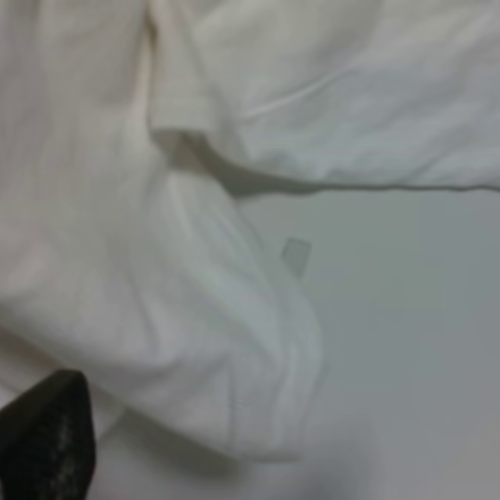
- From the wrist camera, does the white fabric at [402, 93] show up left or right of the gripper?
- From what I can see, right.
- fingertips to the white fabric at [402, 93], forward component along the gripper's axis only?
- Around 11.7 cm to go.
